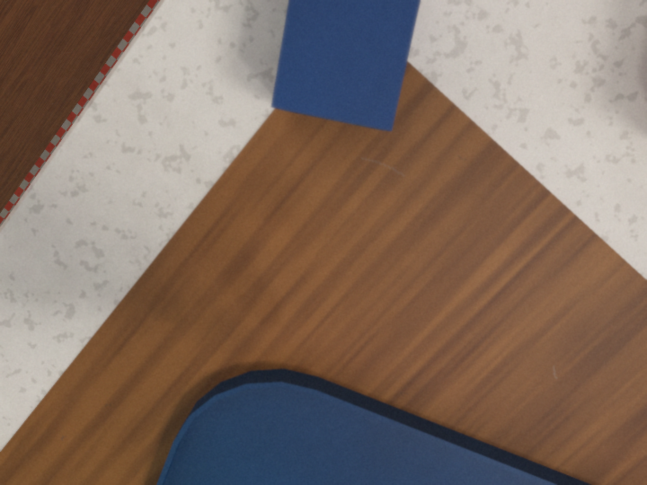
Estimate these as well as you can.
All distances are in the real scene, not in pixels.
Distance of the spot at pixel (352, 245) relative to the spot at pixel (63, 85)? Answer: 70.9 cm.
I'm trying to figure out if the spot at pixel (352, 245) or the block at (345, 59) is closer to the camera. Which? Answer: The block at (345, 59).
At what distance from the camera does the spot at pixel (244, 0) appear? Answer: 16.9 cm.
How far does the spot at pixel (44, 263) lie from the point of view of this shot? Answer: 19.2 cm.
The spot at pixel (306, 410) — depth? Answer: 19.7 cm.
Of the spot at pixel (163, 106) and the spot at pixel (63, 85), which sits deeper in the scene? Answer: The spot at pixel (63, 85).
